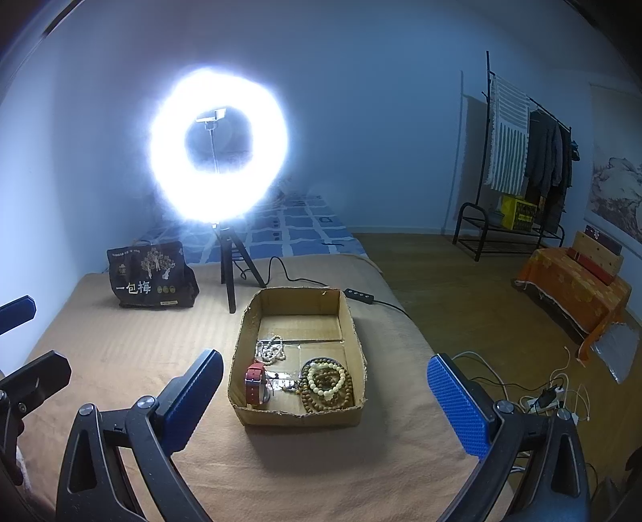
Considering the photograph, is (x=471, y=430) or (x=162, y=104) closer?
(x=471, y=430)

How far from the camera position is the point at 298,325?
0.467 meters

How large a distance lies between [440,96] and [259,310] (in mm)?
2084

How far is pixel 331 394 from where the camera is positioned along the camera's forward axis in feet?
1.047

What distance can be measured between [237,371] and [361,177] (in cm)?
171.5

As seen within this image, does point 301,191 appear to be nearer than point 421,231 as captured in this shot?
Yes

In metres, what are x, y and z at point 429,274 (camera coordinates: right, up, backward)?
(0.640, 0.032, -1.393)

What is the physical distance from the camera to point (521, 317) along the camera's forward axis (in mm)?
1003

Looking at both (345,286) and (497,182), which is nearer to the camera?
(345,286)

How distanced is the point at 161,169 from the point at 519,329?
1481mm

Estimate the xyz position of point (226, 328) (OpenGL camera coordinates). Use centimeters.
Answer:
(-19.1, -9.7, -45.8)

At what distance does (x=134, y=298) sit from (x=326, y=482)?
1.832ft

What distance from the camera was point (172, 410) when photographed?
64mm

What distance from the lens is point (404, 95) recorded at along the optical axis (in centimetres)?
139.9

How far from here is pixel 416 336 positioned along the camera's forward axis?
0.465 metres

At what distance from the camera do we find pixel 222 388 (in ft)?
1.096

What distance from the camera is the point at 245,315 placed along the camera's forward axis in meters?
0.402

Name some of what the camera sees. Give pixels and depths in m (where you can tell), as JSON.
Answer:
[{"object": "red-strapped watch", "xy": [255, 384], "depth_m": 0.285}, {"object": "white bead string", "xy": [271, 350]}, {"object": "open cardboard box", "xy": [241, 345], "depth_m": 0.351}]
